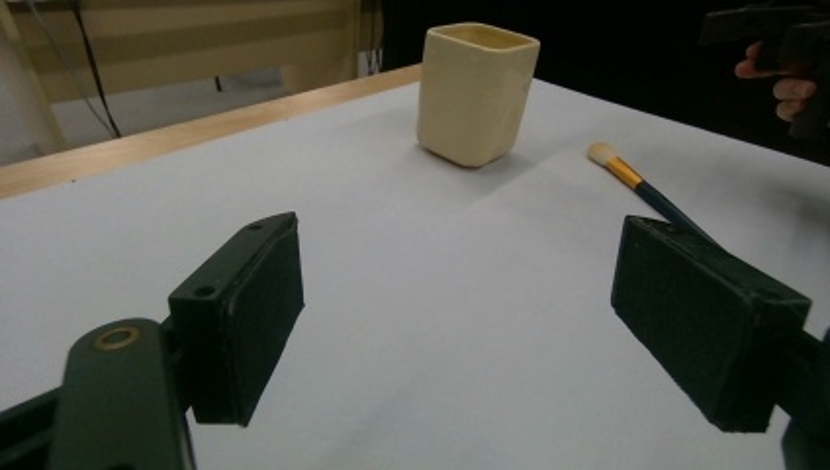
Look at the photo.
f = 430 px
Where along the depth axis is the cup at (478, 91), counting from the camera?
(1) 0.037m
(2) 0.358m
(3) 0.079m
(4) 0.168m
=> (2) 0.358m
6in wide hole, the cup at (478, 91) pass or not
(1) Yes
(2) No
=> (1) Yes
